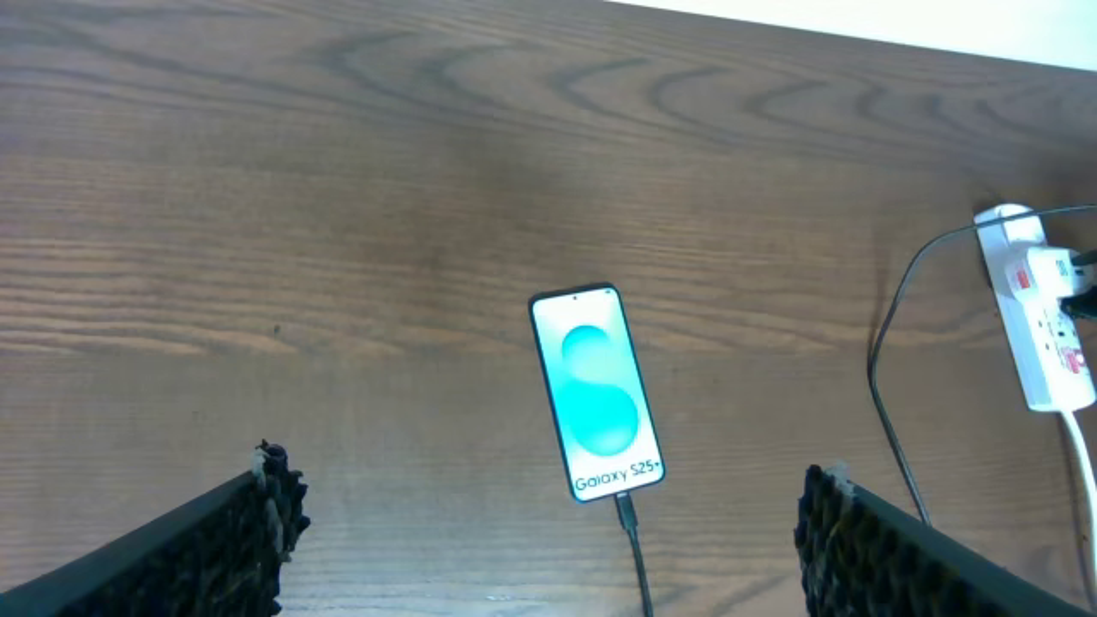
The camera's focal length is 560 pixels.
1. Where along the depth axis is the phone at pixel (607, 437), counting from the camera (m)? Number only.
0.418
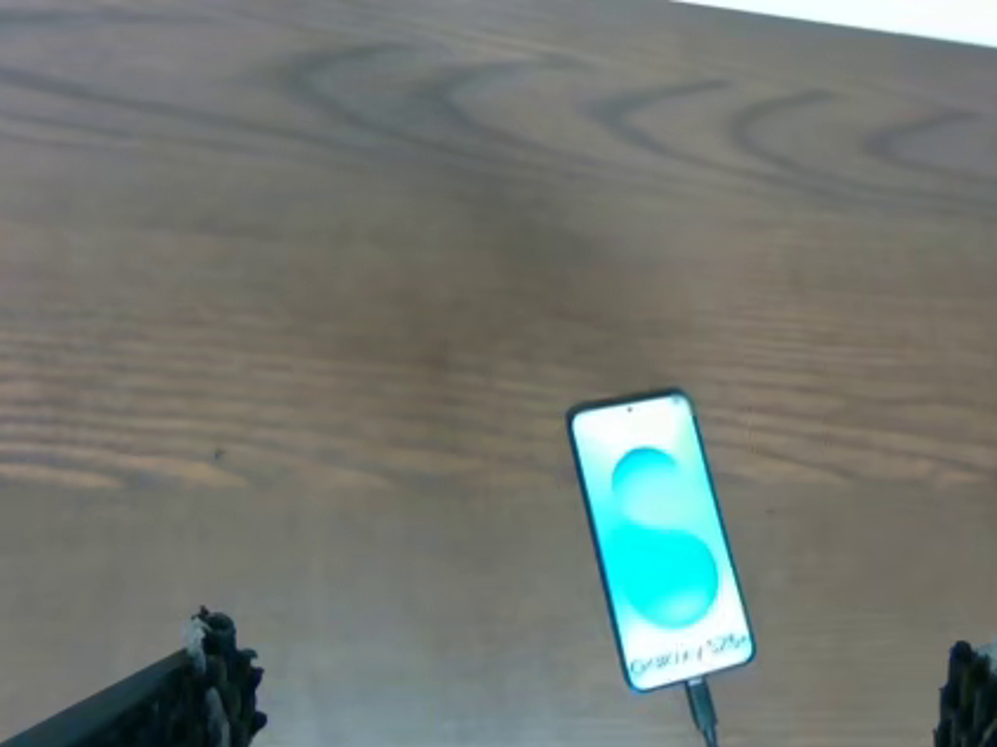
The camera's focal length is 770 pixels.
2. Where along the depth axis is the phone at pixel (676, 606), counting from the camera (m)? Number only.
0.418
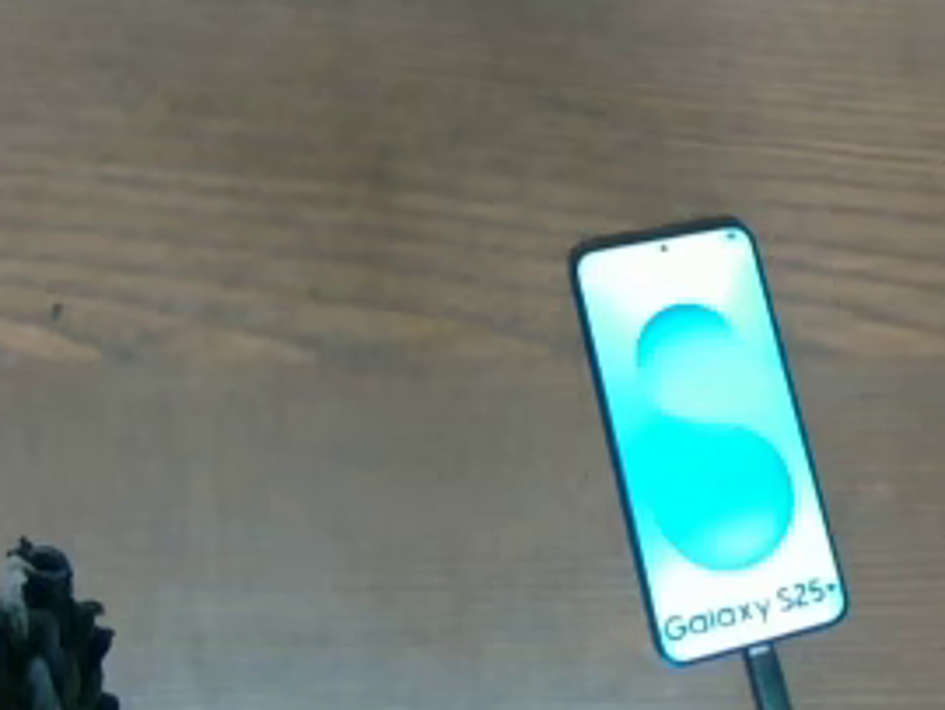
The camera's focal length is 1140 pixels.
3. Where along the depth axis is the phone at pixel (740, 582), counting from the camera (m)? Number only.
0.416
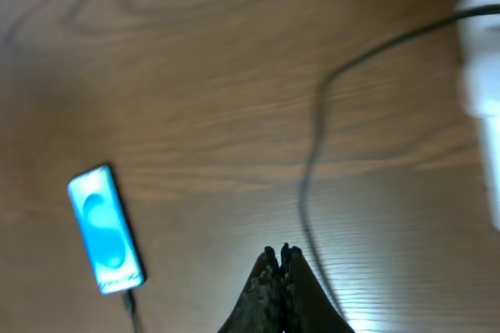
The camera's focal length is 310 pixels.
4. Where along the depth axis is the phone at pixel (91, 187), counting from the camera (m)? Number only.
0.383
